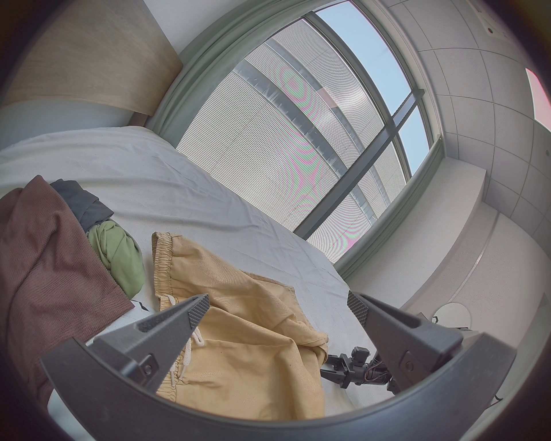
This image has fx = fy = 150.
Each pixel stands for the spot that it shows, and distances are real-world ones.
Distance (the point at (285, 306), the point at (213, 280))	17 centimeters
the point at (155, 169) depth	44 centimeters
depth to the point at (285, 306)	31 centimeters
